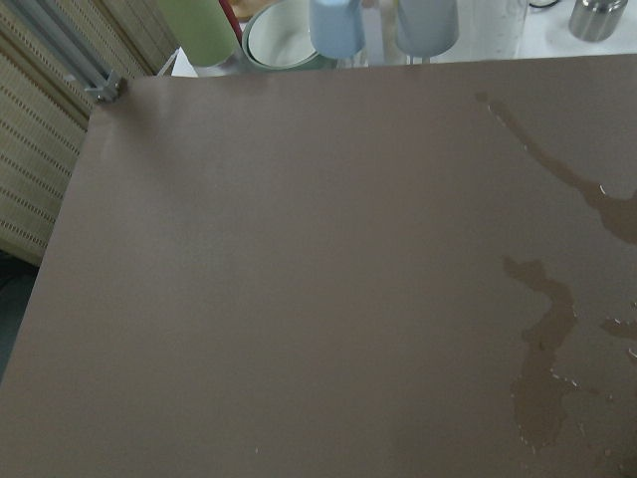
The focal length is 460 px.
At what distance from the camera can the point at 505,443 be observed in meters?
0.357

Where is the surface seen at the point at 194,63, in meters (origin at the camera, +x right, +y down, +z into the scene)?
(-0.159, -0.228, 0.591)

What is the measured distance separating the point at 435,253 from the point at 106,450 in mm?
349

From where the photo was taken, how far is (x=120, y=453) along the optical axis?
1.364 feet

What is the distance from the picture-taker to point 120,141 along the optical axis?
553 millimetres

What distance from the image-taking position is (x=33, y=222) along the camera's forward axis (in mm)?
1082

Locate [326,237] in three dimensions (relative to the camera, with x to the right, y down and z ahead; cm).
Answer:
(0.8, -0.4, 45.2)

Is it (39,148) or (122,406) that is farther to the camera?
(39,148)

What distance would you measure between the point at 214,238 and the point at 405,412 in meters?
0.249

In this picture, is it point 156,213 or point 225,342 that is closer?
point 225,342

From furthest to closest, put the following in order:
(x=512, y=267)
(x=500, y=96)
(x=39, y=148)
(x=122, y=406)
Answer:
1. (x=39, y=148)
2. (x=500, y=96)
3. (x=122, y=406)
4. (x=512, y=267)

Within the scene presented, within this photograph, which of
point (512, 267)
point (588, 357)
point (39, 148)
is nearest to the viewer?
point (588, 357)

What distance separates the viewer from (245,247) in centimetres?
46.6

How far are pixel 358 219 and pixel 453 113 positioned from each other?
0.488 feet

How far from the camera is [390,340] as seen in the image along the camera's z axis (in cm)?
40.4

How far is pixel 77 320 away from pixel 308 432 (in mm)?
267

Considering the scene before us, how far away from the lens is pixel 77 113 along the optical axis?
1.146 metres

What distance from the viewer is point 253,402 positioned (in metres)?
0.408

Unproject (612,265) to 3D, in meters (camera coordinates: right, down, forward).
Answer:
(0.247, 0.020, 0.389)

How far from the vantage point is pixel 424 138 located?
0.469 meters

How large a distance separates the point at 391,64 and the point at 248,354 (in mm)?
379

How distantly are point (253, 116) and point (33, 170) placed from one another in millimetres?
790

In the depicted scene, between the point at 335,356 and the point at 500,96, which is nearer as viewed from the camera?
the point at 335,356
